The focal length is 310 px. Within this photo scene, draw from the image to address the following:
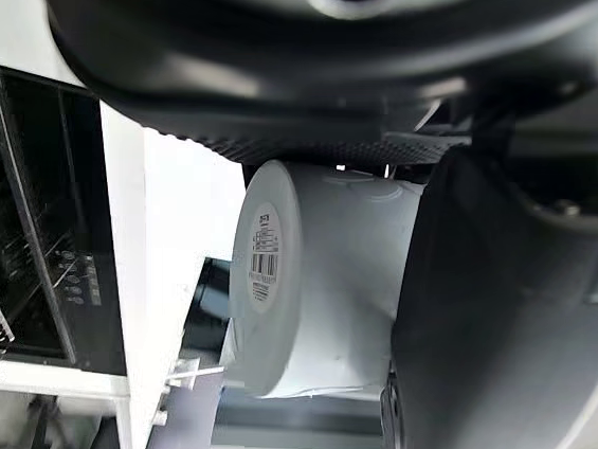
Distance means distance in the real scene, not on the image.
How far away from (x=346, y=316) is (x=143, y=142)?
1.157 ft

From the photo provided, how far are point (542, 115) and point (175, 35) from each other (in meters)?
0.053

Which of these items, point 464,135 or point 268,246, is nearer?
point 464,135

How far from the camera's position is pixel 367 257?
76 mm

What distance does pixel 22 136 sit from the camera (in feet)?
1.270

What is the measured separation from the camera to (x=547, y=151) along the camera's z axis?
4.4cm

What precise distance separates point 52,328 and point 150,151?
1.419 feet

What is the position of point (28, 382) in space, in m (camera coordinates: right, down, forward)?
(-0.573, 0.336, 0.687)

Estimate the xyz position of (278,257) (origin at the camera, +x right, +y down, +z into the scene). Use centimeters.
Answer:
(-0.5, 0.9, 8.2)

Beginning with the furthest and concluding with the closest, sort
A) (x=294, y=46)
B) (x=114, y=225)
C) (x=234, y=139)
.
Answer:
(x=114, y=225) > (x=234, y=139) > (x=294, y=46)

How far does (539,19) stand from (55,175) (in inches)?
19.57

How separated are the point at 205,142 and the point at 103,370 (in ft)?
2.543

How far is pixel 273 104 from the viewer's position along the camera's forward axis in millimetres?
54

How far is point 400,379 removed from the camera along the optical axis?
0.221 feet

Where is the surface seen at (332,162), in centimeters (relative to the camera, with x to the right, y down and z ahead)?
(1.0, -1.8, 9.6)

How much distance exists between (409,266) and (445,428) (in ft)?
0.105

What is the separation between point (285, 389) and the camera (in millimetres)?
76

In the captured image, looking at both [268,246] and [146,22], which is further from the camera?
[268,246]

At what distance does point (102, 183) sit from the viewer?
1.363 feet

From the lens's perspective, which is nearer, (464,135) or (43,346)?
(464,135)

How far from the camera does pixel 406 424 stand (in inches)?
2.52

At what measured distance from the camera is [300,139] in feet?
0.211

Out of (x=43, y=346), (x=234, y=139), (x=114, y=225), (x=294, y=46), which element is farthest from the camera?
(x=43, y=346)
